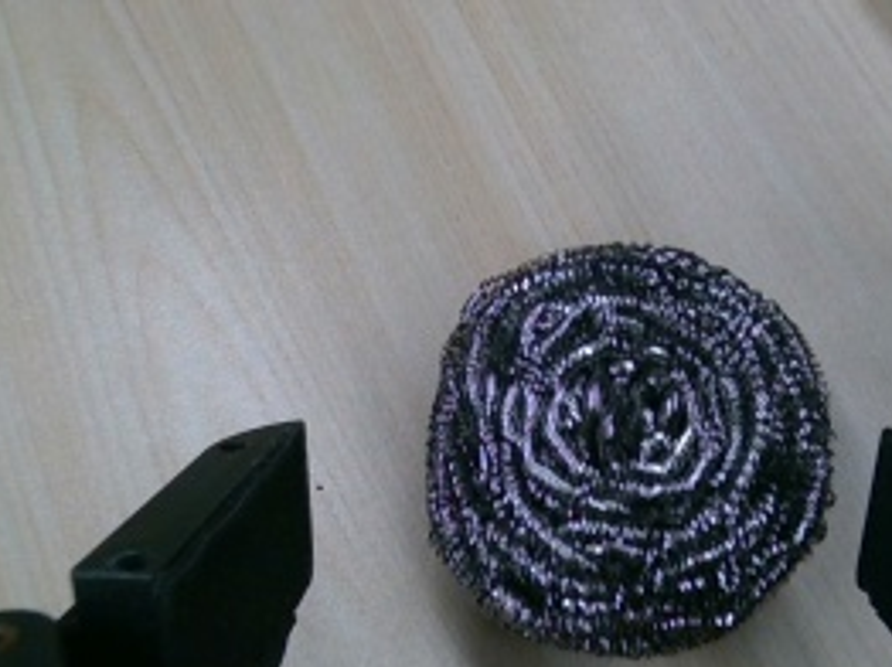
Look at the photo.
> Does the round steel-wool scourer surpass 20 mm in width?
Yes
